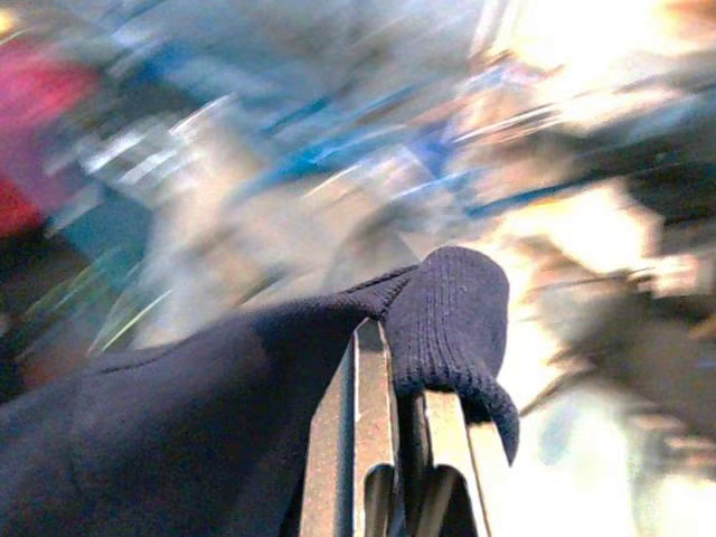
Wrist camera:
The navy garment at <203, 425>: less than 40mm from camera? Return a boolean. False
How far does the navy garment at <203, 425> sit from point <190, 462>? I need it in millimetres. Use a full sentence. Point <190, 462> and the navy garment at <203, 425> sit about 10mm from each other.
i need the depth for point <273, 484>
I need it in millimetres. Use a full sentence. Seen from the camera, point <273, 484> lies at a depth of 105mm.
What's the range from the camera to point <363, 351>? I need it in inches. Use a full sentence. In this image, the depth of point <363, 351> is roughly 3.0in.
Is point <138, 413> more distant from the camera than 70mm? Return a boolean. True
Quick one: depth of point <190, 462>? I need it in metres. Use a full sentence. The depth of point <190, 462> is 0.109m.
